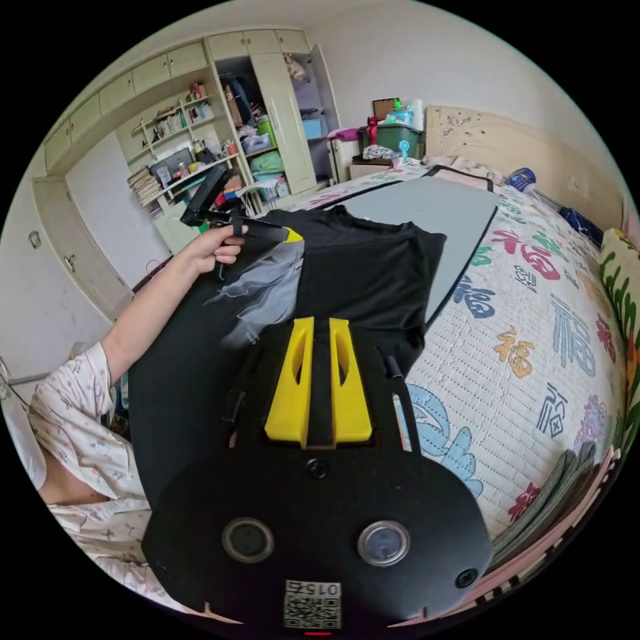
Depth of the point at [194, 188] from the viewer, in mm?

1834

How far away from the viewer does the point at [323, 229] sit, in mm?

496

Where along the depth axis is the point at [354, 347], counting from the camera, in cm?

9.4

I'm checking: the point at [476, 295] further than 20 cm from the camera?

yes

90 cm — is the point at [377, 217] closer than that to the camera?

yes

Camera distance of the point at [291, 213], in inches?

24.8

